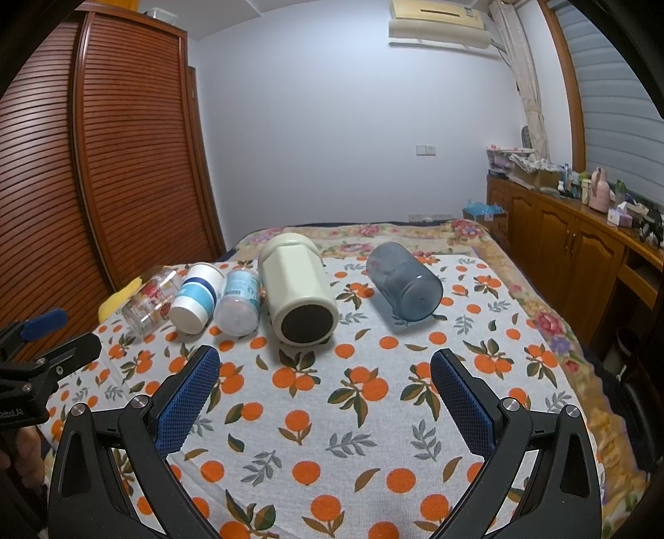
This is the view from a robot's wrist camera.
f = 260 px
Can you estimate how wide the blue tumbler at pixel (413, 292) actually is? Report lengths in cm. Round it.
Just about 6cm.
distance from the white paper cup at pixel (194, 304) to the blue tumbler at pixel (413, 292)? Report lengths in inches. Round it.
approx 10in
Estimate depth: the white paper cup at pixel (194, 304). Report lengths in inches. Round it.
I'd estimate 12in.
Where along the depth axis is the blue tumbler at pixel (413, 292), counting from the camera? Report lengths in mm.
268mm.
